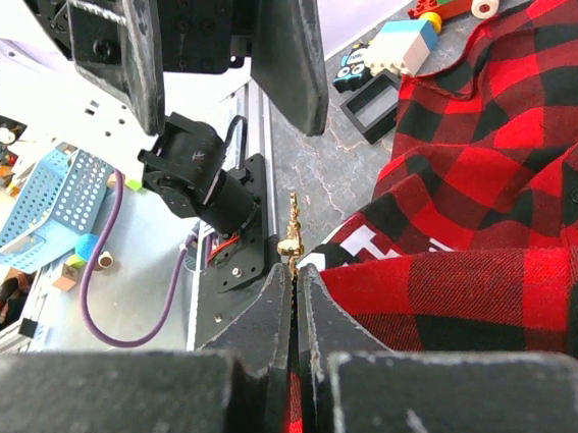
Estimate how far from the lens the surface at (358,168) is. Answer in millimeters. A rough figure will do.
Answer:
477 millimetres
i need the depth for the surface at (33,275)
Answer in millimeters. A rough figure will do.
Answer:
1107 millimetres
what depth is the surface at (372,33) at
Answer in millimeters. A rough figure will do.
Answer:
601 millimetres
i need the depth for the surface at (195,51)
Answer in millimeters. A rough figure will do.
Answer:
183 millimetres
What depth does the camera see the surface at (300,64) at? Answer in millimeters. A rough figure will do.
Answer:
134 millimetres
